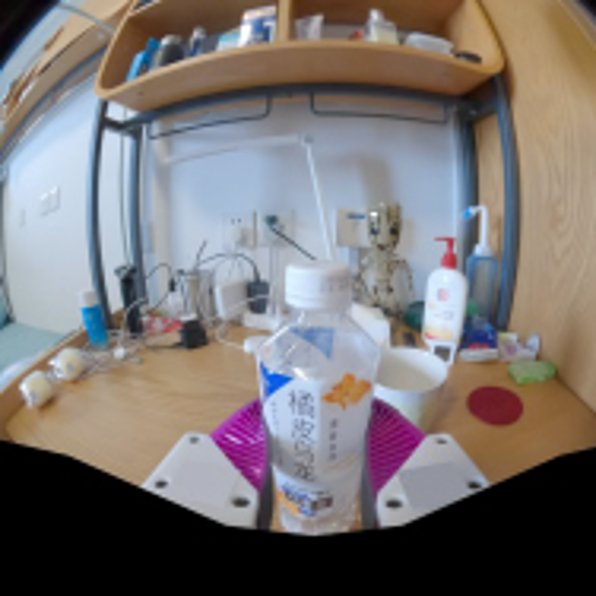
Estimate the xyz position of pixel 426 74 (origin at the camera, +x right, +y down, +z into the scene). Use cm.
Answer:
(22.9, -40.9, 33.6)

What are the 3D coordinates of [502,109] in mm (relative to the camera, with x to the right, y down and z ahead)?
(380, -352, 310)

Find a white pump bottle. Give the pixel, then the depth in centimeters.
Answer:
(445, 299), 40.4 centimeters

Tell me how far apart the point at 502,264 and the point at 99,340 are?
2.649ft

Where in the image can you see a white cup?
(410,385)

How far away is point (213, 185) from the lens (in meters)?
0.60

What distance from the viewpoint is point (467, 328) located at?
1.515ft

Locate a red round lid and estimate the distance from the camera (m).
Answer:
(496, 407), 0.266 m

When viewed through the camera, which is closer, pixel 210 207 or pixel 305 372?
pixel 305 372

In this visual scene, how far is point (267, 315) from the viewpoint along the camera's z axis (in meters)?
0.56

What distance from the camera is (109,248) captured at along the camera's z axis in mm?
720

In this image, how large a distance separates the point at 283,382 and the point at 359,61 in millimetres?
497

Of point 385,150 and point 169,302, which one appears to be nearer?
point 385,150

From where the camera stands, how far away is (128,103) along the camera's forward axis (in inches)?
14.43

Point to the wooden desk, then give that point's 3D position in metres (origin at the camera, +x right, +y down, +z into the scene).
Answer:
(150, 413), at (-0.197, 0.155, 0.305)

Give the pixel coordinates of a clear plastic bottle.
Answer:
[315,397]

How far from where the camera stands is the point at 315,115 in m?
0.54

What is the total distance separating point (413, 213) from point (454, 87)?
326 mm

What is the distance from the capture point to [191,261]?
2.169 feet

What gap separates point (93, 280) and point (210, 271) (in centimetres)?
27.9

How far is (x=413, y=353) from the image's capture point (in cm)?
28.6
